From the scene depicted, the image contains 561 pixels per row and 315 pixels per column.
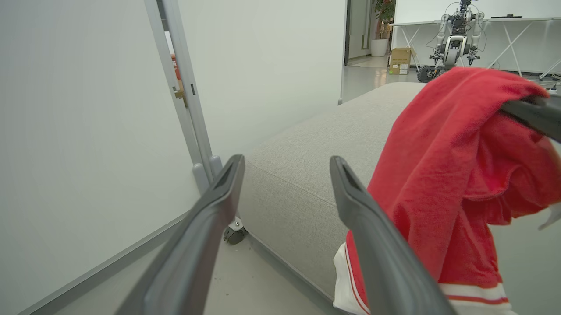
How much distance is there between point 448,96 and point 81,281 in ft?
2.893

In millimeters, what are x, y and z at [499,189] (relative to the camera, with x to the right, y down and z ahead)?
(130, 23, 121)

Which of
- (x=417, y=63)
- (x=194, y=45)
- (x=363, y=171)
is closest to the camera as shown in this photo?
(x=363, y=171)

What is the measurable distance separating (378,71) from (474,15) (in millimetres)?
1337

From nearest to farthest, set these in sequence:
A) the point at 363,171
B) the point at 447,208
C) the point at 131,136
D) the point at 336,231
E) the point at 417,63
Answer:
the point at 447,208, the point at 336,231, the point at 363,171, the point at 131,136, the point at 417,63

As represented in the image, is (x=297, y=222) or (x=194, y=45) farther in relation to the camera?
(x=194, y=45)

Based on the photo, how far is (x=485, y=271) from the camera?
0.423ft

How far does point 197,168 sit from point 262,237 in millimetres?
343

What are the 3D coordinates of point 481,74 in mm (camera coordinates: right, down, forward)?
(118, -45, 120)

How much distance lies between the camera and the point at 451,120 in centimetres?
12.4

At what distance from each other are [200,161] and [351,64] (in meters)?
4.159

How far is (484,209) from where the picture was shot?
13.3 cm

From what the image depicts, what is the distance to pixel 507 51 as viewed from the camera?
220.0 cm

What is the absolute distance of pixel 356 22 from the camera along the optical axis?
3.958 meters

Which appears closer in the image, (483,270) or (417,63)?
(483,270)

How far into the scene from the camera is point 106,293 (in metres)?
0.581

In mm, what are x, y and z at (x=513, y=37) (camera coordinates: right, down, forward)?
(2496, -1219, 2123)

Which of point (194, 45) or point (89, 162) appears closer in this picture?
point (89, 162)

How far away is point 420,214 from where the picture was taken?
0.129 meters

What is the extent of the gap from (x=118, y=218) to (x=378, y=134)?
29.45 inches

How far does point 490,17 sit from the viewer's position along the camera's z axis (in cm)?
222.4

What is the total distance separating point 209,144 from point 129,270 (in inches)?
18.40

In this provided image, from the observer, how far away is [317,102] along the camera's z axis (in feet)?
3.934
